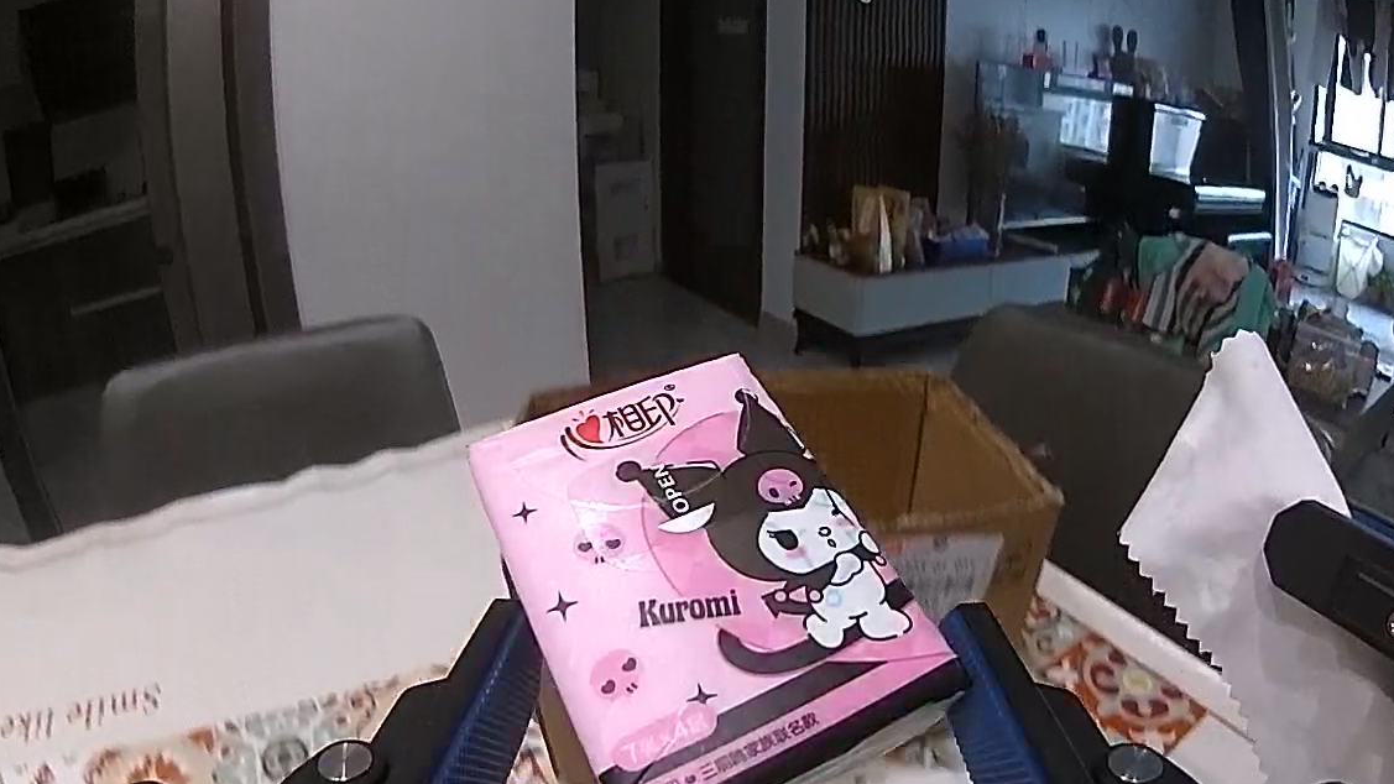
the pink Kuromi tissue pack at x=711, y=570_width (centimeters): 4.9
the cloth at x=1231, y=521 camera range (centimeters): 15.4
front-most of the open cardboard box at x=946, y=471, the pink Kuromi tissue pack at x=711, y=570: pink Kuromi tissue pack
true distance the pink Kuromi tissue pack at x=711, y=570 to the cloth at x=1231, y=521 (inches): 5.2
